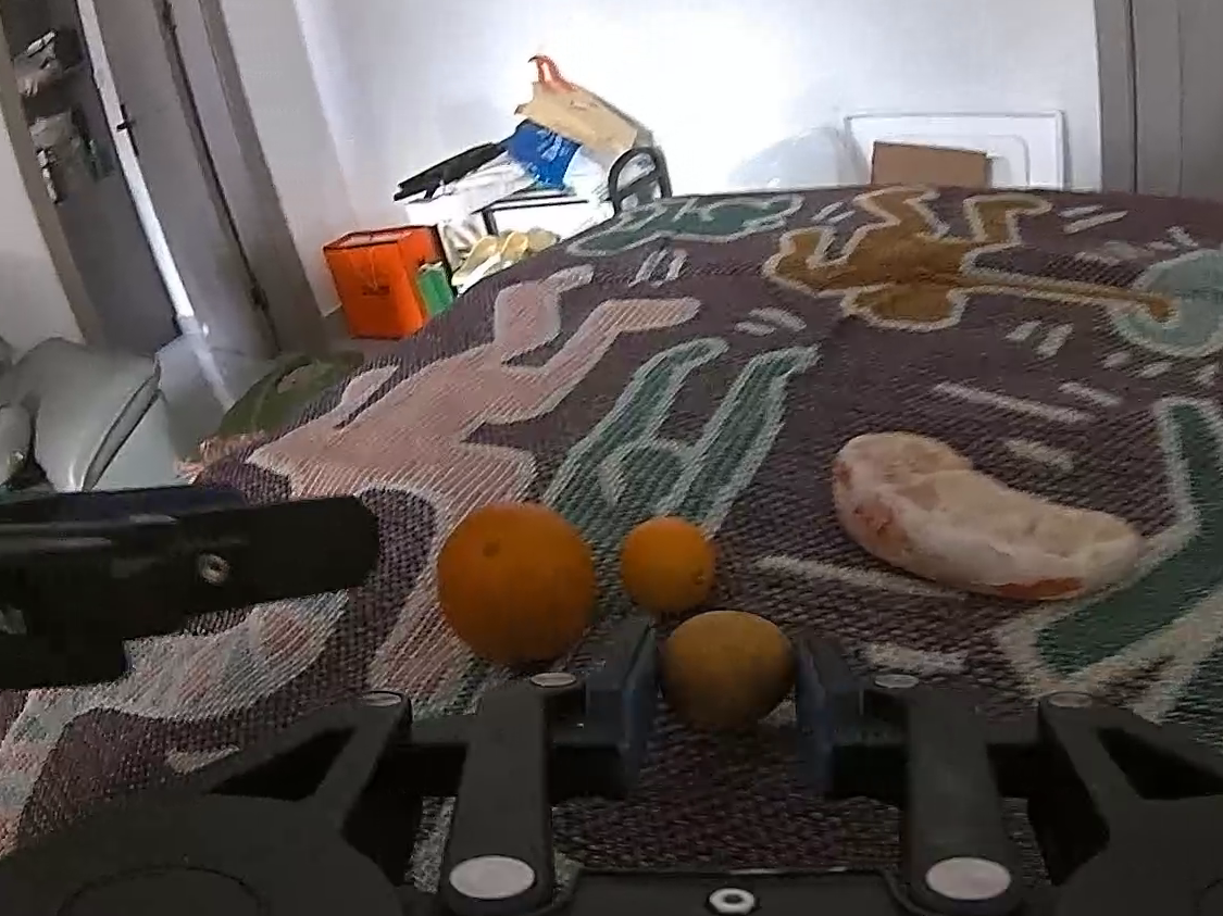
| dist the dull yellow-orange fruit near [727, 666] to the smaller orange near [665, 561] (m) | 0.075 |
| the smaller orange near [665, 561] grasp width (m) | 0.024 |
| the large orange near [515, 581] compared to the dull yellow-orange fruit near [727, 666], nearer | dull yellow-orange fruit |
